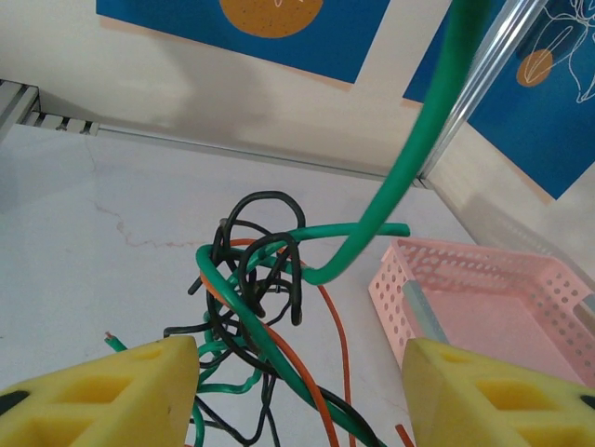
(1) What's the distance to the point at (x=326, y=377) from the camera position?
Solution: The camera is 34.3 centimeters from the point at (x=326, y=377).
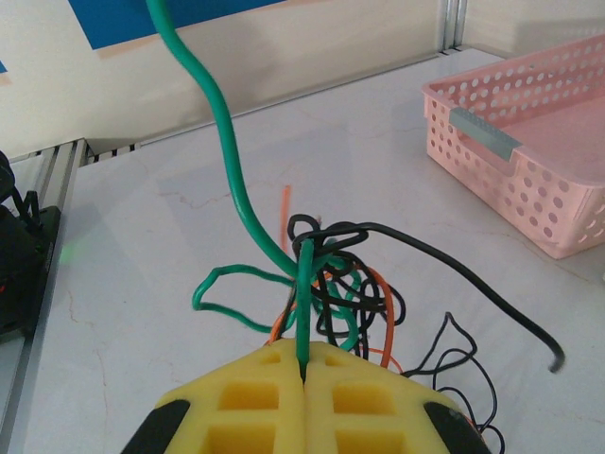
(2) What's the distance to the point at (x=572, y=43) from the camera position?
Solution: The camera is 41.3 centimeters from the point at (x=572, y=43).
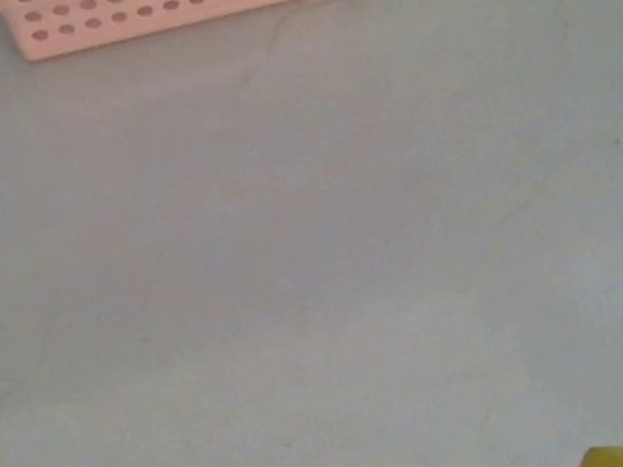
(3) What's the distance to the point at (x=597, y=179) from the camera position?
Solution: The camera is 39.0 centimeters from the point at (x=597, y=179).
